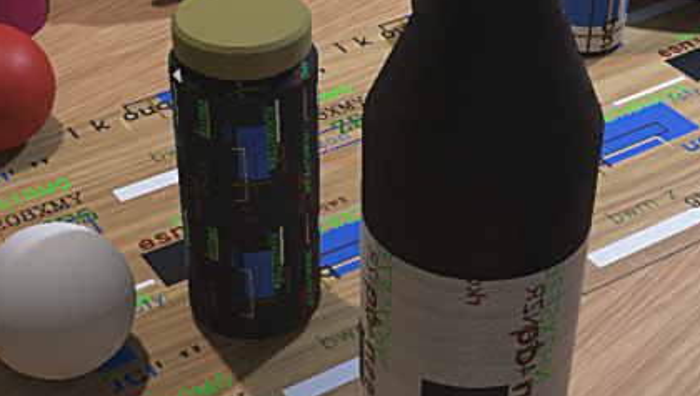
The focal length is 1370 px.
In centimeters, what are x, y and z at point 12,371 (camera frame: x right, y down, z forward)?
(-14.6, 7.6, 60.1)

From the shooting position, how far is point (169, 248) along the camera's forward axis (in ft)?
2.19

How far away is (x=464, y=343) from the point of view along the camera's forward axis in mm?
435

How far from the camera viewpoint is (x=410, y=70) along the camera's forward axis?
0.40m

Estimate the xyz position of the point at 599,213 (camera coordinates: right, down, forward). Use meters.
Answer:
(0.126, 0.008, 0.691)

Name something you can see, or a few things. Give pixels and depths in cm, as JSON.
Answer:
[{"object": "jar", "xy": [247, 158], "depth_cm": 54.9}]

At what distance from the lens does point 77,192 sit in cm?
70.5

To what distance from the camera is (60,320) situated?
0.56 m

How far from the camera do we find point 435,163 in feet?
1.31

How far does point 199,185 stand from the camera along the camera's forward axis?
56.5 centimetres

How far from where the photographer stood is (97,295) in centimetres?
56.2
